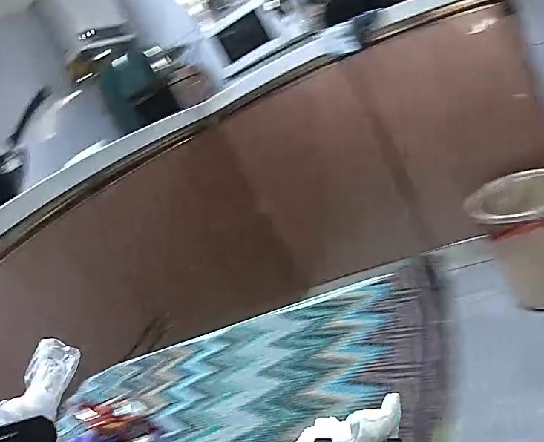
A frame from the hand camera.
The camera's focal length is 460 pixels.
| true distance the point at (319, 316) to the point at (413, 286) (cm) | 11 |
| farther object (the point at (196, 265) | the point at (490, 431)) | point at (196, 265) |
| shallower of the point at (413, 286) and the point at (426, 135) | point at (413, 286) |
| which farther the point at (170, 219) or the point at (319, 316) | point at (170, 219) |
| the point at (37, 295) z-depth (cm) | 75 |
| estimated 3D distance, the point at (490, 431) to the point at (426, 135) (cm) | 80 |
